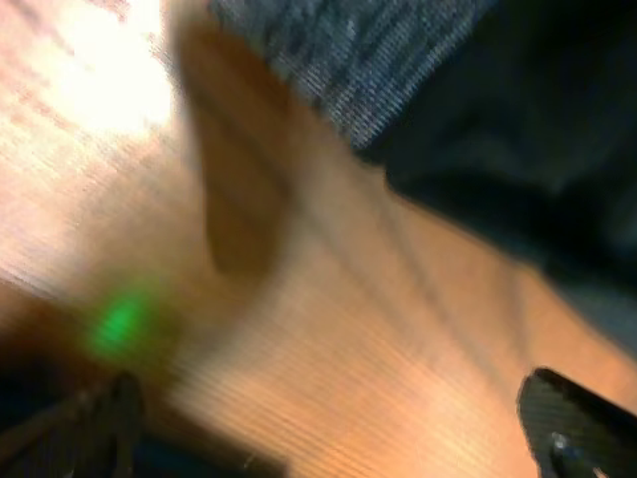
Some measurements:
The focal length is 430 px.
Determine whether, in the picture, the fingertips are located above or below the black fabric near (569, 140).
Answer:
below
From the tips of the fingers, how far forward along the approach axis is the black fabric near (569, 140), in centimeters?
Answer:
approx. 3.0 cm
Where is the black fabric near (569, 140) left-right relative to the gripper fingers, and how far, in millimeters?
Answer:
right: 57 mm
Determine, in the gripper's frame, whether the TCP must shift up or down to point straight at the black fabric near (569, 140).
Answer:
up
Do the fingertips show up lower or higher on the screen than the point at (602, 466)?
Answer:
higher
